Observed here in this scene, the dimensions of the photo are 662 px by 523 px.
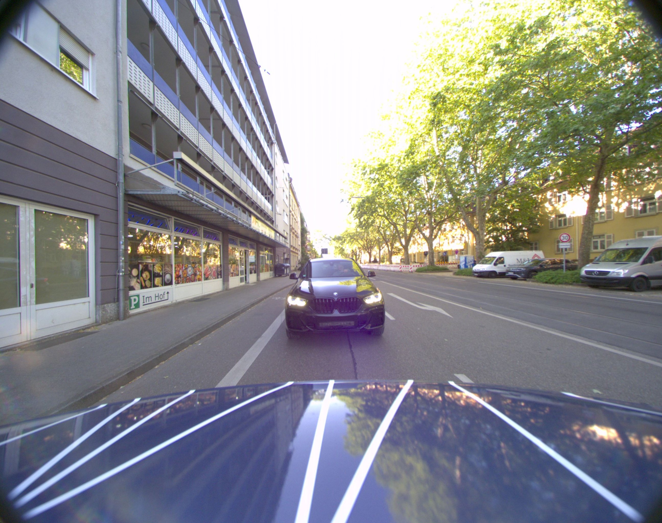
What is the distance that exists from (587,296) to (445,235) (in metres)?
45.0

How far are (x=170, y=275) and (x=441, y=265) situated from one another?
1623 inches

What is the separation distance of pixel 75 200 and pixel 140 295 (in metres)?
2.82

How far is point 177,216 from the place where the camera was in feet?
26.1

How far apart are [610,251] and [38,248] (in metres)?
21.6

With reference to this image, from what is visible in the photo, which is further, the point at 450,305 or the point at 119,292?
the point at 450,305

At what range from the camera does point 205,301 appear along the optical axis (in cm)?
949

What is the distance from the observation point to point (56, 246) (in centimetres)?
449

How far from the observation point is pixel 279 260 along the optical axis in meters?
27.2

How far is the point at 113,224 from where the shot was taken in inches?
217

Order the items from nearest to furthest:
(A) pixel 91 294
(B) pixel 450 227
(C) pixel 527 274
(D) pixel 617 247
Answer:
(A) pixel 91 294, (D) pixel 617 247, (C) pixel 527 274, (B) pixel 450 227

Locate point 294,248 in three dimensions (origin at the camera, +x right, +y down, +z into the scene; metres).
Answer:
(-6.86, -2.79, 41.65)

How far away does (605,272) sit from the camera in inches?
448

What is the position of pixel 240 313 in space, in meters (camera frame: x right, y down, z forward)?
(-2.95, 1.60, 7.51)

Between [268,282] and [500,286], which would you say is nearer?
[500,286]

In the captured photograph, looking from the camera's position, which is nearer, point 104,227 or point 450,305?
point 104,227

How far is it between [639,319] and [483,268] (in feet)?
50.2

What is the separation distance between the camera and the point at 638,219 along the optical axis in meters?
20.5

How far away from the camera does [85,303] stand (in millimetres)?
4993

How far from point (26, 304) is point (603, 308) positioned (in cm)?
1434

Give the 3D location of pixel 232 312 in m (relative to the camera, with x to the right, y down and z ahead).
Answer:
(-3.27, 1.58, 7.58)

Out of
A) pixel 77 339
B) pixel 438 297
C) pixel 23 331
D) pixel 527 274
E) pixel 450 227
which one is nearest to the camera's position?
pixel 23 331

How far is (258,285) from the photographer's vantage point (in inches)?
626
